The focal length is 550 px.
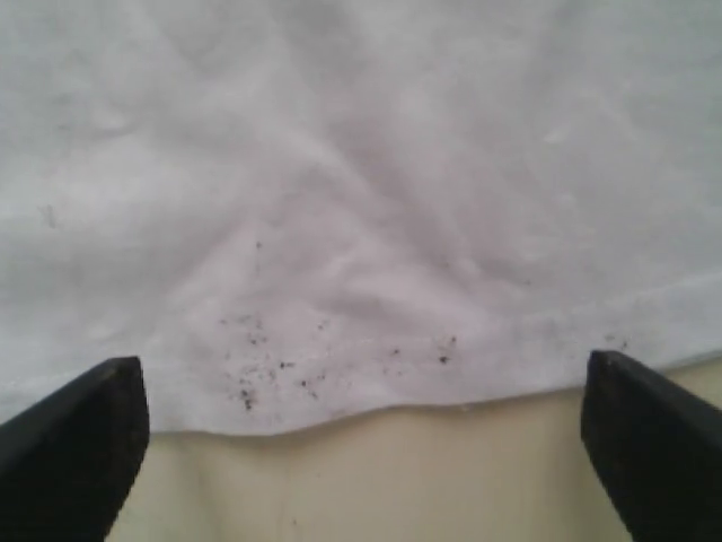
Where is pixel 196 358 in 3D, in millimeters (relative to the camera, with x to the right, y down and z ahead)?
(-39, 27, 135)

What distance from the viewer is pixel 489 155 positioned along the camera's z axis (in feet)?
0.394

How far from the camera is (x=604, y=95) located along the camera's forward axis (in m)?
0.116

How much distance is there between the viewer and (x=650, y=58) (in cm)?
11.3

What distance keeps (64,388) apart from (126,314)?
0.035m

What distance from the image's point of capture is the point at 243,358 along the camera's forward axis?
5.30 inches

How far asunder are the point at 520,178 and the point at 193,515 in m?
0.125

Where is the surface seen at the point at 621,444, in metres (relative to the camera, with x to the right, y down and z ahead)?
(0.049, 0.037, 0.105)

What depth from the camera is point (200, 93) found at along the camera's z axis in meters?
0.118

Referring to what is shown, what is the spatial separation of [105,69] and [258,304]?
0.197 feet

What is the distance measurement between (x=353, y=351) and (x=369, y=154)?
0.048m

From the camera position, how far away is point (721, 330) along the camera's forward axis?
128 mm

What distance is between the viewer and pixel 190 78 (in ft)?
0.384

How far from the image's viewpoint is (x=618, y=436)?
4.15 inches

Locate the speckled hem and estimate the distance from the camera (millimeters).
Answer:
(340, 395), 136 millimeters
